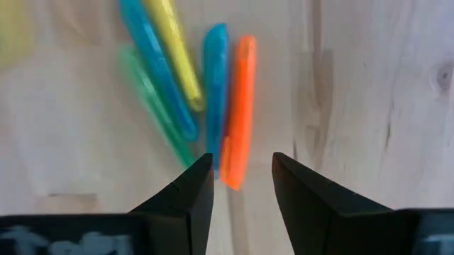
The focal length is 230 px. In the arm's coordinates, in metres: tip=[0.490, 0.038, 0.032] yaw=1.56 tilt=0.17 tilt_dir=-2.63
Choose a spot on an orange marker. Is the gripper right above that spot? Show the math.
Orange marker: pixel (237, 140)
Going straight down, the gripper lands at: (248, 148)
Gap right in the image ≈ -0.007 m
Gap up in the image ≈ 0.005 m
Image right, in the arm's axes = (cos(yaw), sin(yaw)) = (cos(1.56), sin(1.56)) = (0.011, 1.000)
Image up, in the arm's axes = (-sin(yaw), cos(yaw)) = (-1.000, 0.011)
Move = gap right × image right + gap up × image up = -0.007 × (0.011, 1.000) + 0.005 × (-1.000, 0.011) = (-0.005, -0.007) m
Goal = tip + move = (0.490, 0.038) + (-0.005, -0.007) = (0.485, 0.031) m
Length of the move = √((-0.005)² + (-0.007)²) = 0.009 m
Lined up (within 0.02 m)? 0.009 < 0.02, so yes
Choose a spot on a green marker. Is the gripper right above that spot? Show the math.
Green marker: pixel (152, 101)
Going straight down, the gripper lands at: (248, 148)
Gap right in the image ≈ -0.056 m
Gap up in the image ≈ 0.026 m
Image right, in the arm's axes = (cos(yaw), sin(yaw)) = (cos(1.56), sin(1.56)) = (0.011, 1.000)
Image up, in the arm's axes = (-sin(yaw), cos(yaw)) = (-1.000, 0.011)
Move = gap right × image right + gap up × image up = -0.056 × (0.011, 1.000) + 0.026 × (-1.000, 0.011) = (-0.027, -0.056) m
Goal = tip + move = (0.490, 0.038) + (-0.027, -0.056) = (0.463, -0.018) m
Length of the move = √((-0.027)² + (-0.056)²) = 0.062 m
Lined up (within 0.02 m)? 0.062 ≥ 0.02, so no
